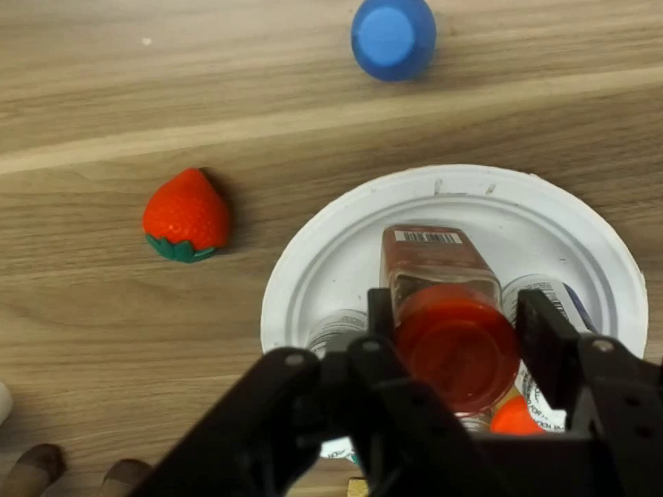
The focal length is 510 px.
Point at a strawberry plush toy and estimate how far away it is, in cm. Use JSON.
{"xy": [186, 214], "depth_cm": 25.2}
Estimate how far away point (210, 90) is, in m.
0.26
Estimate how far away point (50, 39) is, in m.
0.26
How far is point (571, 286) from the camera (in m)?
0.29
